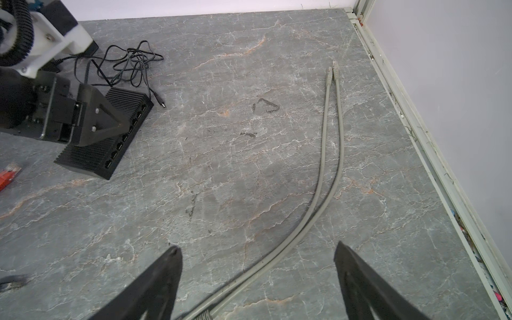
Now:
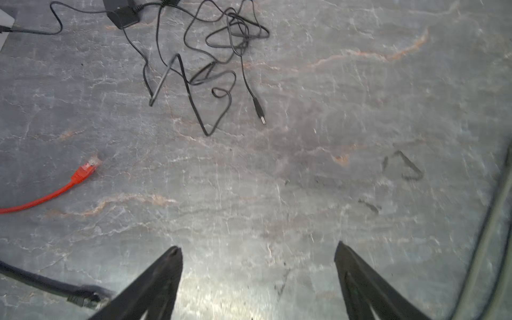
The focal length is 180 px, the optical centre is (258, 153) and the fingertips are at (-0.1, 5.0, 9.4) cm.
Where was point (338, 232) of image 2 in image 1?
[229, 157]
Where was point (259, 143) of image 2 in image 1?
[163, 120]
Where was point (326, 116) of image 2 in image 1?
[209, 92]
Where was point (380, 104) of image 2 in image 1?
[244, 77]
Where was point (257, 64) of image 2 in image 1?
[156, 75]
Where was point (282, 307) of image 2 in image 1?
[194, 224]
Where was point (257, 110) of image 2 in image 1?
[158, 101]
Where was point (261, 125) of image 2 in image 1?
[163, 109]
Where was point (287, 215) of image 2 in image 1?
[189, 159]
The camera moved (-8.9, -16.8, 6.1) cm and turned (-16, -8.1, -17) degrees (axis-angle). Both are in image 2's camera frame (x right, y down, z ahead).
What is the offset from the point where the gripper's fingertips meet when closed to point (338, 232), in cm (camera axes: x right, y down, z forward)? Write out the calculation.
Same point in image 1: (229, 157)
Lens distortion: small
Without the rotation = (229, 157) rotated by (16, 8.1, 17) degrees = (262, 101)
Disparity in y = 101 − 232 = -131 px
Pixels from centre = 101 − 153 = -52 px
Depth = (focal length × move down − pixels from centre × move ahead) / disparity = (180 × (-16.8) − (-52) × 6.1) / (-131) = (-3024 − (-317.2)) / (-131) = -2706.8 / (-131) = 20.7 cm
Right of the camera ≈ 9.1 cm
Down from the camera ≈ 8.5 cm
Offset = (right, down, depth) − fingertips = (9.1, 8.5, 20.7) − (-0.1, 5.0, 9.4) = (9.2, 3.5, 11.3) cm
Would closing now pinch that exact spot? no
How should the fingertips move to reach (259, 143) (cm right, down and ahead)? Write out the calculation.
Same point in image 1: (163, 120)
Lens distortion: small
Without the rotation = (163, 120) rotated by (16, 8.1, 17) degrees = (206, 43)
Disparity in y = 43 − 143 = -100 px
Pixels from centre = 43 − 153 = -110 px
Depth = (focal length × move down − pixels from centre × move ahead) / disparity = (180 × (-16.8) − (-110) × 6.1) / (-100) = (-3024 − (-671)) / (-100) = -2353 / (-100) = 23.5 cm
Right of the camera = (x − centre x) × depth / focal length = (259 − 258) × 23.5 / 180 = 0.1 cm
Down from the camera = (y − centre y) × depth / focal length = (143 − 153) × 23.5 / 180 = -1.3 cm
Offset = (right, down, depth) − fingertips = (0.1, -1.3, 23.5) − (-0.1, 5.0, 9.4) = (0.2, -6.3, 14.1) cm
Would closing now pinch that exact spot? no
